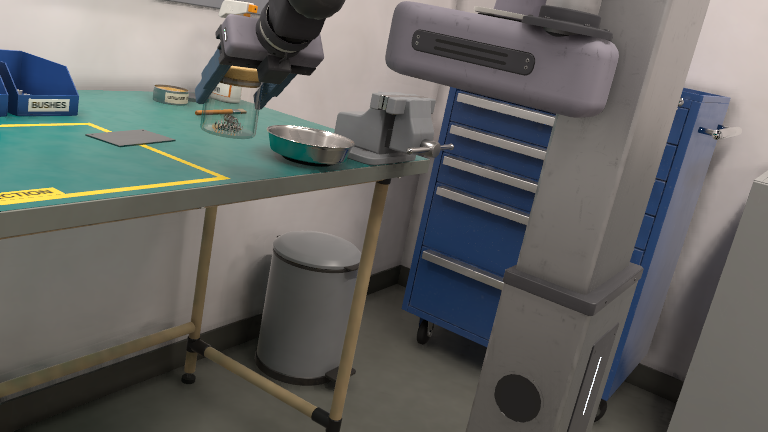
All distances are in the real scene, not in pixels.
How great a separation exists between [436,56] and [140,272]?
119.3 cm

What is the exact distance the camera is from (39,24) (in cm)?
132.9

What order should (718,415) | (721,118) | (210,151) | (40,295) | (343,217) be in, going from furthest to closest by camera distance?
(343,217)
(721,118)
(718,415)
(40,295)
(210,151)

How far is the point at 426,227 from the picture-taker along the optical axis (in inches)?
86.76

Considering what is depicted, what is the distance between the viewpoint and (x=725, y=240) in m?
2.18

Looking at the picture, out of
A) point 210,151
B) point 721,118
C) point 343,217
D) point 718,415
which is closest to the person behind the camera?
point 210,151

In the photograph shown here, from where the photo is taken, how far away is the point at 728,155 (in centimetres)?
214.6

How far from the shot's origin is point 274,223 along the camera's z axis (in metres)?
2.09

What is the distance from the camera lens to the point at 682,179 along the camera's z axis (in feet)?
6.08

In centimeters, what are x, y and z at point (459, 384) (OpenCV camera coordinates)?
(22.7, 50.6, 215.3)

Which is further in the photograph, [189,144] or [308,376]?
[308,376]

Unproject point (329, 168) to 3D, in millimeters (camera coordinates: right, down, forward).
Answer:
(-91, -79, 1193)

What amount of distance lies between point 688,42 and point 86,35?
3.665 ft

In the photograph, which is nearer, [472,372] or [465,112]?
[465,112]

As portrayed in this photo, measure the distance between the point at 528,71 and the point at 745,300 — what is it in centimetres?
134.9

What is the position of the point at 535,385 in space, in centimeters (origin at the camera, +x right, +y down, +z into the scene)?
(17.5, 19.5, 82.6)

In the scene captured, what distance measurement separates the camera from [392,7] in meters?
2.25

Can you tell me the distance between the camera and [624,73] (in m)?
0.74

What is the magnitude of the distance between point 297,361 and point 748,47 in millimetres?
1572

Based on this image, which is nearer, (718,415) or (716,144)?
(718,415)

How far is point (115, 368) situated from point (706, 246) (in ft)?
5.69

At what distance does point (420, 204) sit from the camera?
275.4 centimetres

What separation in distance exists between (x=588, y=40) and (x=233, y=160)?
2.020ft
